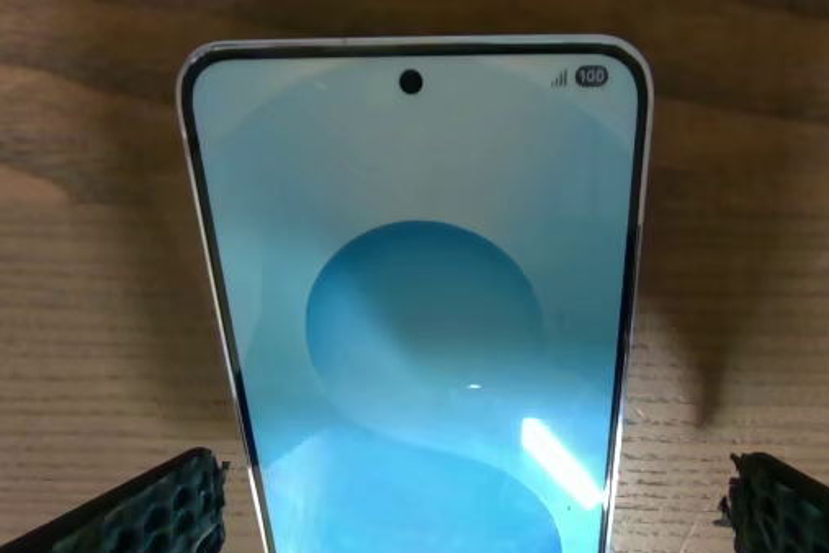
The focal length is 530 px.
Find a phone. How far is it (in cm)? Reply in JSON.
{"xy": [417, 166], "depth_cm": 8.1}
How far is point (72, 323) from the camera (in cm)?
9.7
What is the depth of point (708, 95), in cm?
8.5
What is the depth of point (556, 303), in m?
0.088
